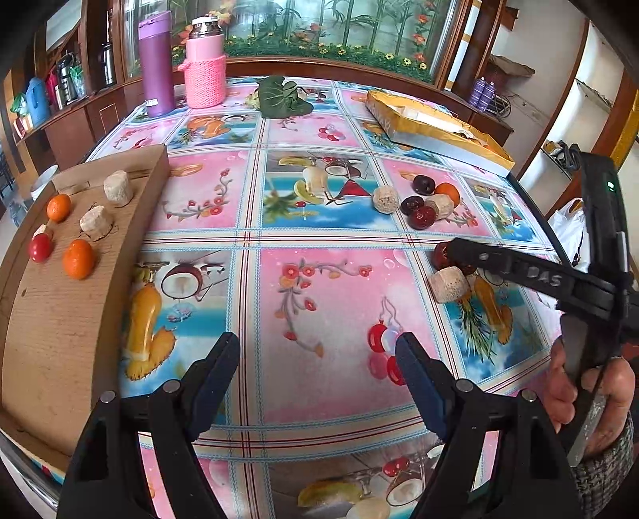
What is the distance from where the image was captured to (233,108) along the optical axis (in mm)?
353

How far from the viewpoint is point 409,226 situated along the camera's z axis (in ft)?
0.755

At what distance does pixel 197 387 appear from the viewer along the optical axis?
71 millimetres

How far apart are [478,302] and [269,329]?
18.2 cm

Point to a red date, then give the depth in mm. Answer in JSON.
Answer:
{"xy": [442, 254], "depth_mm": 193}

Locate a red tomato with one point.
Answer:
(40, 248)

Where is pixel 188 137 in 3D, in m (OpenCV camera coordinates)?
(-0.186, -0.189, 0.279)

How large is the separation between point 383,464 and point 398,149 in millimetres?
381

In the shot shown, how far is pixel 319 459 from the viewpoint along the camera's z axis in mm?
109

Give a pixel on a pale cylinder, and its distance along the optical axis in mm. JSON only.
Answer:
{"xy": [448, 284], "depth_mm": 168}

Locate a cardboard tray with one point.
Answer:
(52, 319)

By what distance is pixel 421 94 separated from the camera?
105.3 cm

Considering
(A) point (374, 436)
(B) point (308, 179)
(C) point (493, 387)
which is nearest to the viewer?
(A) point (374, 436)

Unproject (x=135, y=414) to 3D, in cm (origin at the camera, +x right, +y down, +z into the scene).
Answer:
(-6.3, 5.0, 5.5)

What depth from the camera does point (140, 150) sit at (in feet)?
0.633

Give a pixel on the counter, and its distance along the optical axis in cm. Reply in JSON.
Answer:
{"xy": [332, 304], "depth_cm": 17.0}

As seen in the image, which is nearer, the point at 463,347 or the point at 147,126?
the point at 463,347

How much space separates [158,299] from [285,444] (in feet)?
0.424

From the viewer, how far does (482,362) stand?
0.155 metres

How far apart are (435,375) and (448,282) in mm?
109

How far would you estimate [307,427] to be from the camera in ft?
0.394

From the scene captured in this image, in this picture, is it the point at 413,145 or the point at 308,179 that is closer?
the point at 308,179
